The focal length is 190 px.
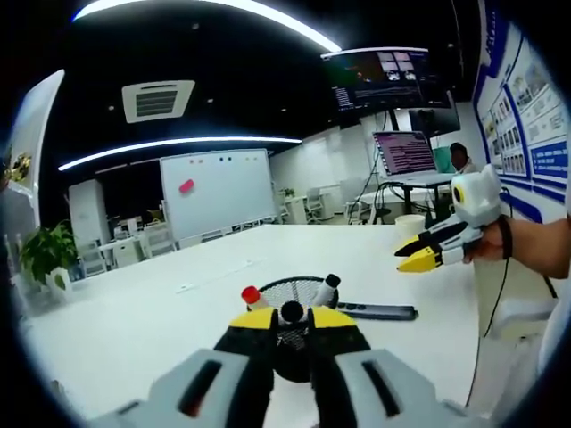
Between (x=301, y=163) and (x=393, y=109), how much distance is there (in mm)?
5142

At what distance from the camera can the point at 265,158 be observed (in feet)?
5.05

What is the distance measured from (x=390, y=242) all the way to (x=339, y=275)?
9.12 inches

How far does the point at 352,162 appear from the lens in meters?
4.62

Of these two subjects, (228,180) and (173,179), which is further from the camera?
(228,180)

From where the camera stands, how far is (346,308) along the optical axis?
0.826ft

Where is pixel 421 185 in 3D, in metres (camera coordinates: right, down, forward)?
(0.425, -0.103, 0.510)

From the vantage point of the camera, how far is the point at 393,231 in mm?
602

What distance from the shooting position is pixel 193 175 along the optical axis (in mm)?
1167

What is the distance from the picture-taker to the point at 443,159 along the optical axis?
3.524 ft

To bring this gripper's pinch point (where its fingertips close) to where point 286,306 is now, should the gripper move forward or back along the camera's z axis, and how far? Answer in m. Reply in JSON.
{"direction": "back", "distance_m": 0.022}

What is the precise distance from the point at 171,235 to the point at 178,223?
0.10 metres

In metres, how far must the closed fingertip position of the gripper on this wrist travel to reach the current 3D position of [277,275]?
0.34

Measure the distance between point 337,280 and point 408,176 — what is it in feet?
2.50

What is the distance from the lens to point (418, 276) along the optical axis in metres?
0.29

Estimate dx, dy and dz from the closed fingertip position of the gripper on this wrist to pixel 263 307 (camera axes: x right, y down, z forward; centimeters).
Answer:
(-2.0, 1.8, 0.6)

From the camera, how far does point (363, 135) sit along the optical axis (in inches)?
170.46

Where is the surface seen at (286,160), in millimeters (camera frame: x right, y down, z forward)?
(-207, -1866, 6040)

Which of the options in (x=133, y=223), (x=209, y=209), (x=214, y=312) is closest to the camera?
(x=214, y=312)

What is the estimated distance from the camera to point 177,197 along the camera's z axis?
1.09 meters

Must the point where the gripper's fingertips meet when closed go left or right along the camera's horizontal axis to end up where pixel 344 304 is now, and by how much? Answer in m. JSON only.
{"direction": "right", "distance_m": 0.083}

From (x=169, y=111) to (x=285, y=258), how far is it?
2805mm

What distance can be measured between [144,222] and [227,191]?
4.89 metres

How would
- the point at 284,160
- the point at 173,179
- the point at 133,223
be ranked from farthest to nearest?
the point at 284,160, the point at 133,223, the point at 173,179

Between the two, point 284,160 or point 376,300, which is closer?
point 376,300

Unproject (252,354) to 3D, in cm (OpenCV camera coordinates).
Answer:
(-1.6, 5.3, 5.7)

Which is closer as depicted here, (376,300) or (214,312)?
(376,300)
